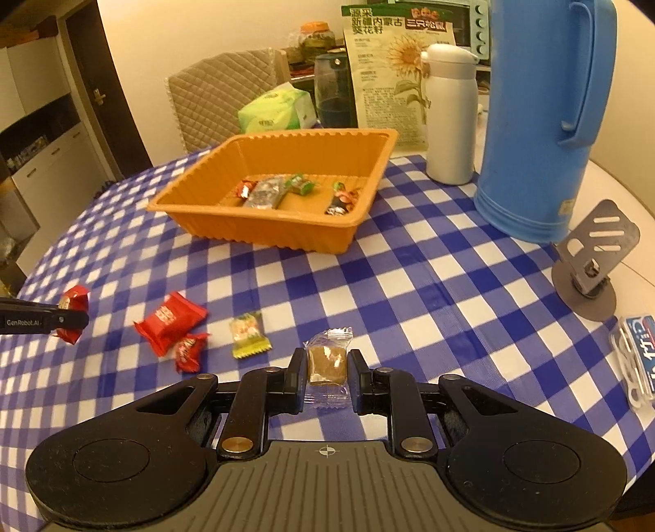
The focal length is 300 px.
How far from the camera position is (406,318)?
24.6 cm

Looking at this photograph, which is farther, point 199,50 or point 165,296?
point 199,50

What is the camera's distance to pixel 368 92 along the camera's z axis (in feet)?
1.282

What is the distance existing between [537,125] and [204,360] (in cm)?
36.8

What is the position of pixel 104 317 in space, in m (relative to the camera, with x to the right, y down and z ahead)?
(-0.269, 0.041, 0.298)

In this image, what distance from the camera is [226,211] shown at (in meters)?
0.276

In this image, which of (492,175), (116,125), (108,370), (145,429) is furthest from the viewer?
(116,125)

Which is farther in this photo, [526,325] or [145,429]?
[526,325]

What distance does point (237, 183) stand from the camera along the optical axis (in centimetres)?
44.8

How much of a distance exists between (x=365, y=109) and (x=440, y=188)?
0.547 ft

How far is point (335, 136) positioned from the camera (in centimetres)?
38.4

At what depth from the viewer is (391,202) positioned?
35.6 centimetres

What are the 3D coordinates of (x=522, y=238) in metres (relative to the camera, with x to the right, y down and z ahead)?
(0.216, -0.049, 0.286)

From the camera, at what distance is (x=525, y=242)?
0.938 feet

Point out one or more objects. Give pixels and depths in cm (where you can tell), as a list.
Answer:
- grey phone stand (593, 261)
- green tissue pack (278, 108): 51.1 cm
- green-yellow candy (247, 334): 24.6 cm
- white flask (450, 110): 29.8 cm
- red packet (170, 321): 25.1 cm
- blue thermos jug (539, 118): 19.7 cm

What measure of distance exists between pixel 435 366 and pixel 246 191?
329mm

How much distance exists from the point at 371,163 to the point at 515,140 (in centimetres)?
19.8

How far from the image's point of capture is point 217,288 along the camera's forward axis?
11.85 inches
